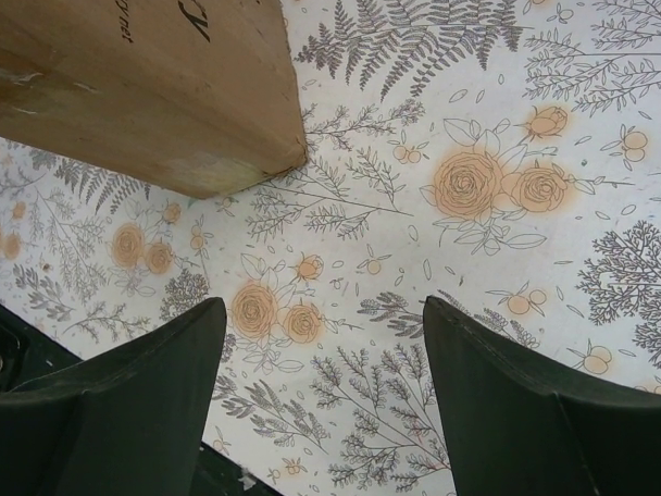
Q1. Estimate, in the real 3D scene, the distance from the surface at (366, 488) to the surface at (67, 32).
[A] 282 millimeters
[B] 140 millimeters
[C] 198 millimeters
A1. [A]

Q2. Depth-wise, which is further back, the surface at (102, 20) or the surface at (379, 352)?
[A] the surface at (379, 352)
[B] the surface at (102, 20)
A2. [A]

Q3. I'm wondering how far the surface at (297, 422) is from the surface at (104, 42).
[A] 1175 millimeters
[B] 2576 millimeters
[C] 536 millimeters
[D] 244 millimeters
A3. [D]

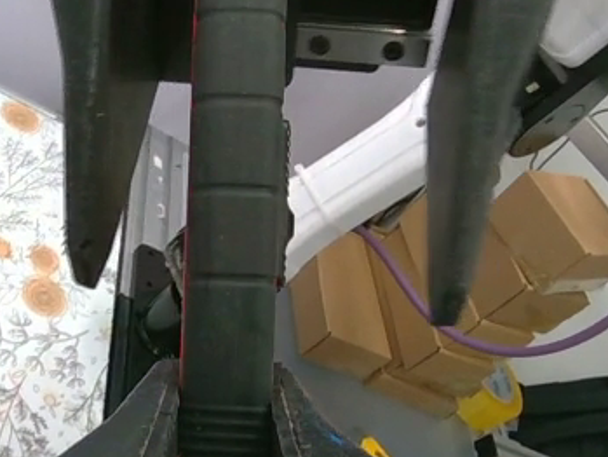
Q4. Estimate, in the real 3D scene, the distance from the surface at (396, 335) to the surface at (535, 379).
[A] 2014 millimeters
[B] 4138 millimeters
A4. [A]

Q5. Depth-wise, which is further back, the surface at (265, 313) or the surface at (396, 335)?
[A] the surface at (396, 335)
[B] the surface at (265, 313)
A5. [A]

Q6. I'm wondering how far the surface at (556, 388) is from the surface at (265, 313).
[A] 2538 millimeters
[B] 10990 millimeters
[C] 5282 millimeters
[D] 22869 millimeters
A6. [A]

